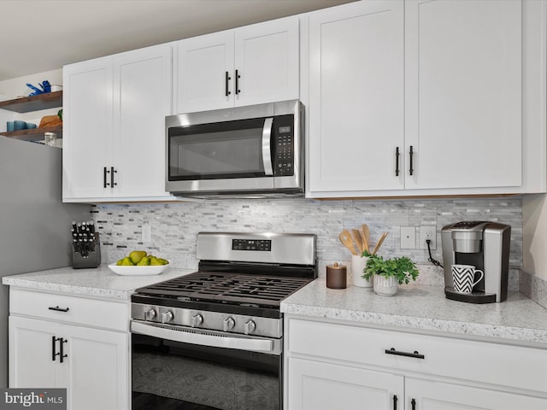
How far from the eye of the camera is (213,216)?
2.31 m

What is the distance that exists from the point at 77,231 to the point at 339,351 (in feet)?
6.16

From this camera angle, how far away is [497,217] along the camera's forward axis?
1.72 meters

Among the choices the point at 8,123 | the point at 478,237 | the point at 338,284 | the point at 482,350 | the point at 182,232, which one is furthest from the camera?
the point at 8,123

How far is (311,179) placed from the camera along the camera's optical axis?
1.74 m

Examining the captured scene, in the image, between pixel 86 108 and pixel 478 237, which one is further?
pixel 86 108

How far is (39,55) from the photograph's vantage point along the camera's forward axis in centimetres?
265

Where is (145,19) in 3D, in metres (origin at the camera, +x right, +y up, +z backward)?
(-0.77, 1.12, -2.11)

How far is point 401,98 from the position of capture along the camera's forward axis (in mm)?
1587

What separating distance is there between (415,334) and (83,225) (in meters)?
2.11

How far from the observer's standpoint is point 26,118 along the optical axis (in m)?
3.11

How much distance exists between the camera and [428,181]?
1.54 metres

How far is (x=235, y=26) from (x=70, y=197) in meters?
1.56

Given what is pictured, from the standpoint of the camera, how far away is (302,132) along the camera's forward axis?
1.76m

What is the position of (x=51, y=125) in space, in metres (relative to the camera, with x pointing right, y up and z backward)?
(-1.74, 0.63, -2.76)

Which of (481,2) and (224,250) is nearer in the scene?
(481,2)

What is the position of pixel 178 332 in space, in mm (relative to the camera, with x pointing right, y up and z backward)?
(-426, -572, -1574)

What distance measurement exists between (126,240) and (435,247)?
6.80ft

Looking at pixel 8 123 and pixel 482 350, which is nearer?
pixel 482 350

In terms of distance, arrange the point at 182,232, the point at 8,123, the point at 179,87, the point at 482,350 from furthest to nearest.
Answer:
the point at 8,123 → the point at 182,232 → the point at 179,87 → the point at 482,350

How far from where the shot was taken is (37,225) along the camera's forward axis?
2.26 meters

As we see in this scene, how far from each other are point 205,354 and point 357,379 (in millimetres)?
649

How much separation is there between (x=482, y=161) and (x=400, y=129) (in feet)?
1.17
